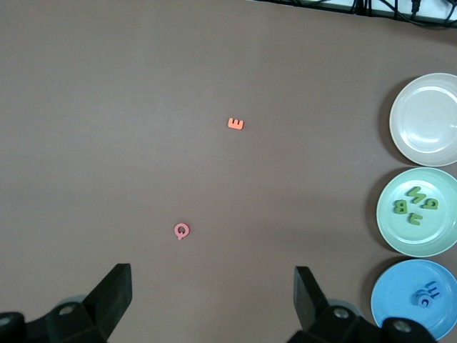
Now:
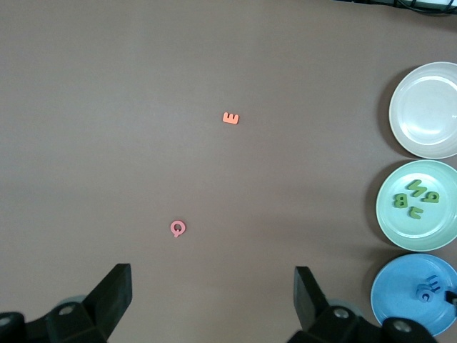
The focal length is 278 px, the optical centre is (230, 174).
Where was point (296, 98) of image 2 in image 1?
[299, 106]
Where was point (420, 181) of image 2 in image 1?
[419, 188]
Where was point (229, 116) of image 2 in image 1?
[234, 121]
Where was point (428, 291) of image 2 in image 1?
[427, 296]
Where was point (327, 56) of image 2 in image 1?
[330, 65]
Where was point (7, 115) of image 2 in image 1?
[17, 117]
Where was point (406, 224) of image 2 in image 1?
[406, 230]
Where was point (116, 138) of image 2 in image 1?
[122, 142]
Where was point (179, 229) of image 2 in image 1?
[183, 232]
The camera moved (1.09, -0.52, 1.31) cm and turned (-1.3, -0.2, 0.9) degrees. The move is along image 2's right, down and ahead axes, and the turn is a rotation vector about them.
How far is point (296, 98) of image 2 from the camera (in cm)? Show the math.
In image 1: (299, 106)
Lens distortion: small
With the camera's turn undone = (299, 106) rotated by (1.3, 0.2, -0.9) degrees = (299, 98)
Disparity in x = 299 − 296 = 3 px, too small to triangulate
Depth ≈ 59.9 cm
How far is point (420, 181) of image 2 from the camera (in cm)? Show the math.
In image 1: (419, 188)
Lens distortion: small
With the camera's turn undone = (419, 188) rotated by (1.3, 0.2, -0.9) degrees = (420, 179)
Disparity in y = 179 − 181 = -2 px, too small to triangulate
Depth ≈ 59.9 cm
